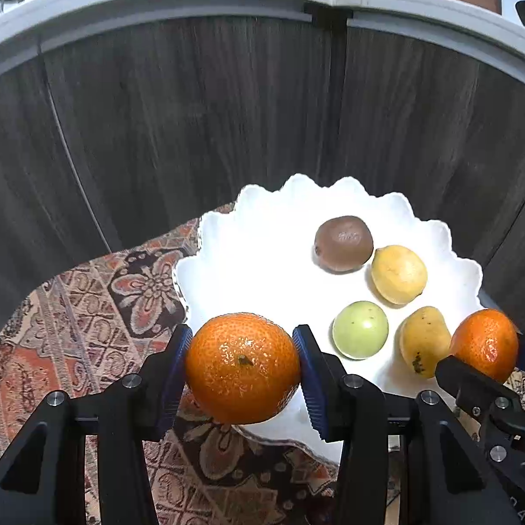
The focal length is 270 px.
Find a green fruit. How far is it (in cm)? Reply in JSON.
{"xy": [359, 329], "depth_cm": 18.6}
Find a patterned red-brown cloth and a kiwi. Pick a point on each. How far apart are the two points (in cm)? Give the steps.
Patterned red-brown cloth: pixel (89, 327), depth ~ 23.7 cm
Kiwi: pixel (343, 247), depth ~ 24.3 cm
Gap across the image ~ 26.6 cm
Depth gap = 24.3 - 23.7 = 0.6 cm
Total distance = sqrt(gap across the image**2 + depth gap**2) = sqrt(26.6**2 + 0.6**2) = 26.6 cm
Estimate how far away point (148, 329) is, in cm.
23.8
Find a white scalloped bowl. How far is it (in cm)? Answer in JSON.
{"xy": [253, 262], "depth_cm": 26.1}
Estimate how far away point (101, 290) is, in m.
0.268
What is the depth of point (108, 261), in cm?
29.6
